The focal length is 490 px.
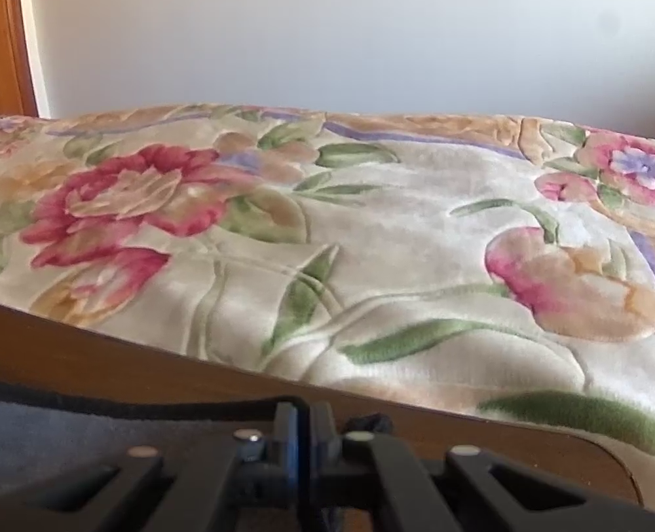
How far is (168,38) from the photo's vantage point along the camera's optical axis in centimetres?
138.3

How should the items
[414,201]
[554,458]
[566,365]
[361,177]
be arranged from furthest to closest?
[361,177]
[414,201]
[566,365]
[554,458]

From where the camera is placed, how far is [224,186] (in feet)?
1.637

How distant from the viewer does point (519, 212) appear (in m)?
0.436

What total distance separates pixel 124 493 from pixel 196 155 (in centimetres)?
55.6

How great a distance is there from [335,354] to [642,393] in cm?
18.9

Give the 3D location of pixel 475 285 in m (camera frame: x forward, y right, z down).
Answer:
(0.338, 0.107, 0.013)

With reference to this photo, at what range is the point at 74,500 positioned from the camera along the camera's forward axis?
0.214ft

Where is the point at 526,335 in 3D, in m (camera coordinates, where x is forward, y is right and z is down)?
(0.292, 0.128, 0.043)

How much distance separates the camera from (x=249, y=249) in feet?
1.314

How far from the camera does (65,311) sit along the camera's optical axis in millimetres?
329

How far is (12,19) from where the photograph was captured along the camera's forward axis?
133.6 cm

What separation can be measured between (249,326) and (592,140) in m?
0.528

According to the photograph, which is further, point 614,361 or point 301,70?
point 301,70

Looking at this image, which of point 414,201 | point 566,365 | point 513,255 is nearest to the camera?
point 566,365

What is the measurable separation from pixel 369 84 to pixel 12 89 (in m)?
1.292

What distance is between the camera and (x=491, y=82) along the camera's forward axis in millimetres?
1220

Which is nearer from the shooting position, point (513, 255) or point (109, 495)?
point (109, 495)

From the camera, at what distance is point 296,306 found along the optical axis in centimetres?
32.6

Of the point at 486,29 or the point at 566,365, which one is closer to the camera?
the point at 566,365

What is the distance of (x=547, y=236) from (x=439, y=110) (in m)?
1.000

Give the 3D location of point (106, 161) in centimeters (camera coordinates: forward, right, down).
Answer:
(58.7, -29.0, -14.3)

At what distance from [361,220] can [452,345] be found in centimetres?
17.8
